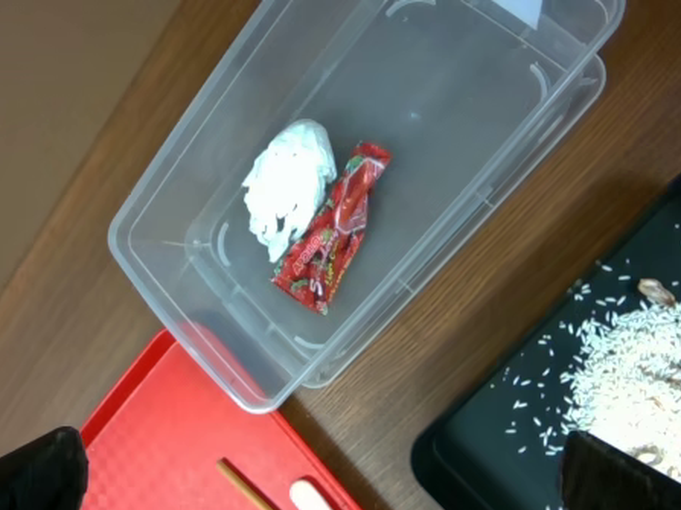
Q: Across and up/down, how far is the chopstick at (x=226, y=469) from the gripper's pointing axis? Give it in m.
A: Left 0.085 meters, then down 0.264 meters
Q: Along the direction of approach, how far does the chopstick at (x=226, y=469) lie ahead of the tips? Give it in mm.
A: About 248 millimeters
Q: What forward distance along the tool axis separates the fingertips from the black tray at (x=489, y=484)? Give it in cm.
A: About 18.8 centimeters
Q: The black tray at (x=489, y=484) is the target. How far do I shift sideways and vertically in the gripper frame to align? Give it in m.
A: Right 0.120 meters, then down 0.215 meters
